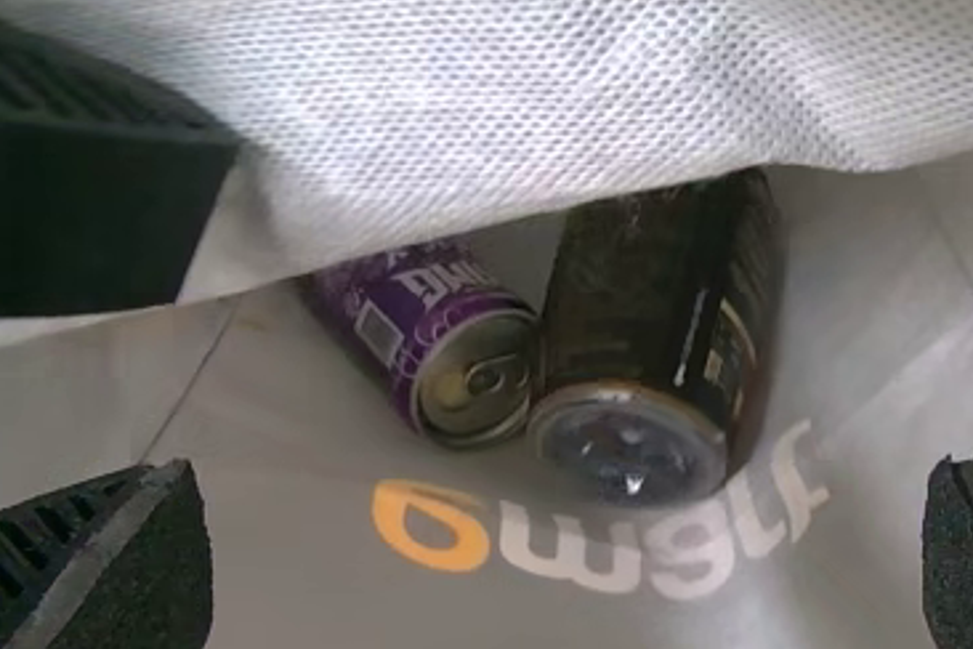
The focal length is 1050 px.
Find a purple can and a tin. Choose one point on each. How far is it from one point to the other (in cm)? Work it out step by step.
Purple can: pixel (418, 312), depth ≈ 33.2 cm
Tin: pixel (668, 275), depth ≈ 31.7 cm
Offset across the image ≈ 7.9 cm
Depth offset = 33.2 − 31.7 = 1.5 cm
Distance = √(offset across the image² + depth offset²) = √(7.9² + 1.5²) = 8.0 cm
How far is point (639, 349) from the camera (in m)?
0.30
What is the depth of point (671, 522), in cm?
33.0
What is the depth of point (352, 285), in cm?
35.6
